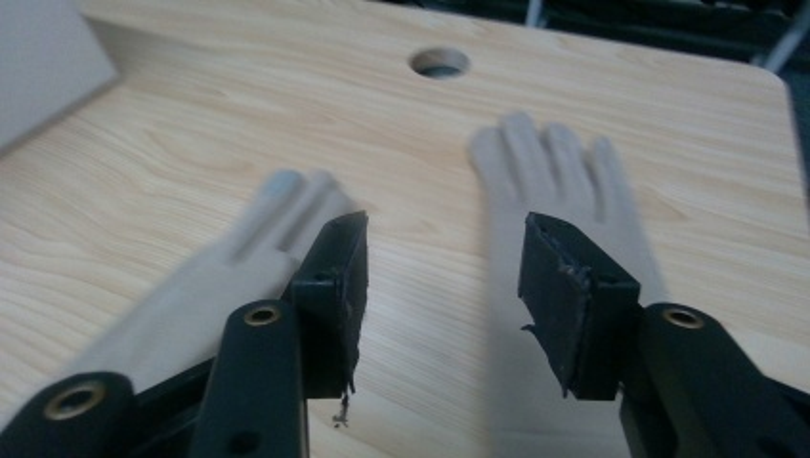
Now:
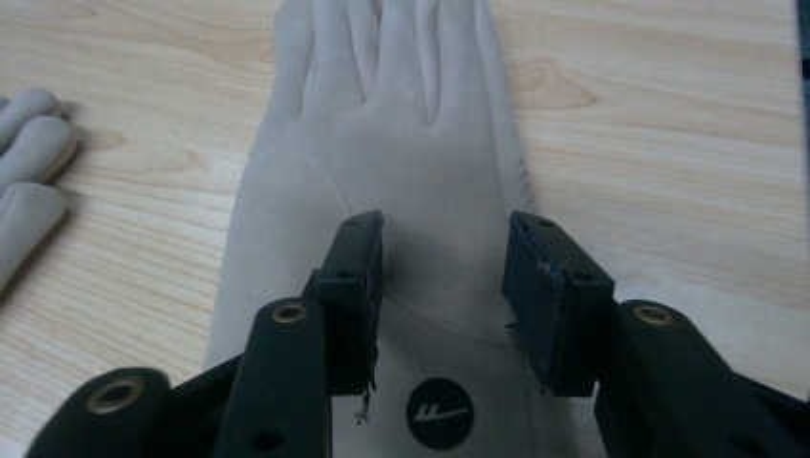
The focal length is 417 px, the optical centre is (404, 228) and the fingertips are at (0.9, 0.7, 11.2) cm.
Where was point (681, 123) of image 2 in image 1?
[739, 237]
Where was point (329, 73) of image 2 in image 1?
[535, 185]
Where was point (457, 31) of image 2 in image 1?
[607, 170]
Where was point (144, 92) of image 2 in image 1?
[381, 178]
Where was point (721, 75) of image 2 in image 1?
[759, 210]
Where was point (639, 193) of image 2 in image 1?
[718, 276]
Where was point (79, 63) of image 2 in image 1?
[329, 153]
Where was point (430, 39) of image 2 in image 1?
[587, 173]
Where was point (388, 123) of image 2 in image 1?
[575, 218]
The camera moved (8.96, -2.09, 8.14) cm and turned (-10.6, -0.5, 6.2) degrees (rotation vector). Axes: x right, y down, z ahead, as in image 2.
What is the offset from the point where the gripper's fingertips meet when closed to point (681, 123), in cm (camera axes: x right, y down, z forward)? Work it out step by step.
Match in image 1: (739, 237)
Lens distortion: small
Corrected for the turn = (739, 237) rotated by (10.6, 0.5, -6.2) degrees = (747, 121)
Parallax in x = 747 − 681 = 66 px
Pixels from centre = 747 − 404 = 343 px
Depth = (focal length × move right − pixels from centre × move ahead) / parallax = (417 × 8.96 − 343 × 8.14) / 66 = (3736.32 − 2792.02) / 66 = 944.3 / 66 = 14.3 cm
Right of the camera ≈ 9.6 cm
Down from the camera ≈ -3.7 cm
Offset = (right, down, depth) − fingertips = (9.6, -3.7, 14.3) − (0.9, 0.7, 11.2) = (8.7, -4.4, 3.1) cm
Between the fingers? no
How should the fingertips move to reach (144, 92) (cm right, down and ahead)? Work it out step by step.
Match in image 1: (381, 178)
Lens distortion: small
Corrected for the turn = (381, 178) rotated by (10.6, 0.5, -6.2) degrees = (374, 100)
Parallax in x = 374 − 144 = 230 px
Pixels from centre = 374 − 404 = -30 px
Depth = (focal length × move right − pixels from centre × move ahead) / parallax = (417 × 8.96 − (-30) × 8.14) / 230 = (3736.32 − (-244.2)) / 230 = 3980.52 / 230 = 17.3 cm
Right of the camera = (x − centre x) × depth / focal length = (144 − 404) × 17.3 / 417 = -10.8 cm
Down from the camera = (y − centre y) × depth / focal length = (92 − 228) × 17.3 / 417 = -5.6 cm
Offset = (right, down, depth) − fingertips = (-10.8, -5.6, 17.3) − (0.9, 0.7, 11.2) = (-11.7, -6.3, 6.1) cm
Between the fingers? no
